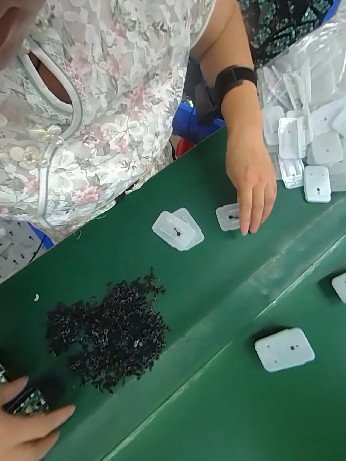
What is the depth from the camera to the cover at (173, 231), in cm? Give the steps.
Opposite edges: (156, 219), (191, 244)
Physical size across the line of sight ≈ 7.3 cm
Size in pixels = √((191 - 156)² + (244 - 219)²) = 43 px
Focal length ≈ 200 px
Distance from the camera = focal length · physical size / size in pixels = 200 · 7.3 / 43 = 34.0 cm
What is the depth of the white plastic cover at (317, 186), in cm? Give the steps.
Opposite edges: (317, 165), (317, 203)
Physical size across the line of sight ≈ 7.0 cm
Size in pixels = 203 - 165 = 38 px
Distance from the camera = focal length · physical size / size in pixels = 200 · 7.0 / 38 = 36.8 cm
